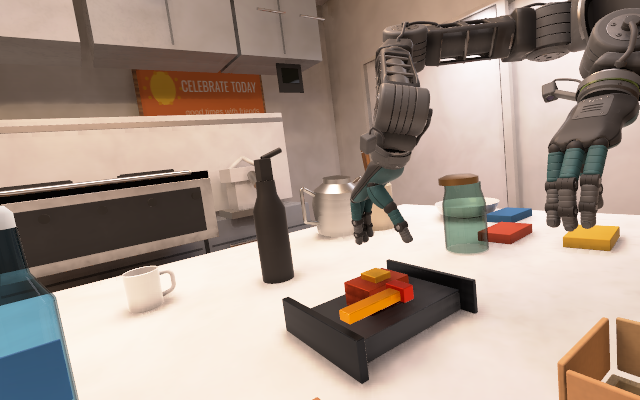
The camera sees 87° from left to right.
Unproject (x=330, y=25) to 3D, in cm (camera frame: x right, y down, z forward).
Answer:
(12.8, -212.8, 412.7)

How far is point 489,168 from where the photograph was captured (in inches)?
106.89

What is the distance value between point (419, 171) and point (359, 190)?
286.3 cm

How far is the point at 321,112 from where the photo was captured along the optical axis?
4250 mm

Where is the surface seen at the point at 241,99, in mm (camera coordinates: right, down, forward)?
(-821, -1052, 3541)

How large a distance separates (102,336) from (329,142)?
12.444 ft

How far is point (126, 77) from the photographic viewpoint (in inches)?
120.11

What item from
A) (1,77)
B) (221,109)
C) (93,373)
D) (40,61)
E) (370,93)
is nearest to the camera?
(93,373)

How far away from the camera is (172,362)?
23.25 inches

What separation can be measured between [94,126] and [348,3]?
296.2cm

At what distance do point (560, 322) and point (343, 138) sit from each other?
384.3 centimetres

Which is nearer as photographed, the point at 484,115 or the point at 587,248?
the point at 587,248

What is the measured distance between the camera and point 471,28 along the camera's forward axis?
2.403 ft

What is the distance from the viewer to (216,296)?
88.2cm

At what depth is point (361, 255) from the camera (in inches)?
42.76

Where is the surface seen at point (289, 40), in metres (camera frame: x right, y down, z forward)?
(-0.256, -1.341, 2.846)

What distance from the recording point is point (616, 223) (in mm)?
1090

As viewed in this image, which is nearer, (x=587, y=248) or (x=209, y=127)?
(x=587, y=248)

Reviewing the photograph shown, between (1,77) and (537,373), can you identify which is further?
(1,77)

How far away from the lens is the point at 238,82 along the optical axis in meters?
3.52

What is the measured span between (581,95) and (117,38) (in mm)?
2529

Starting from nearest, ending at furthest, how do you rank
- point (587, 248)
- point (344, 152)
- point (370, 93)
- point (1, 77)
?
1. point (587, 248)
2. point (1, 77)
3. point (370, 93)
4. point (344, 152)

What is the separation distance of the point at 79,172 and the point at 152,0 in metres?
1.24
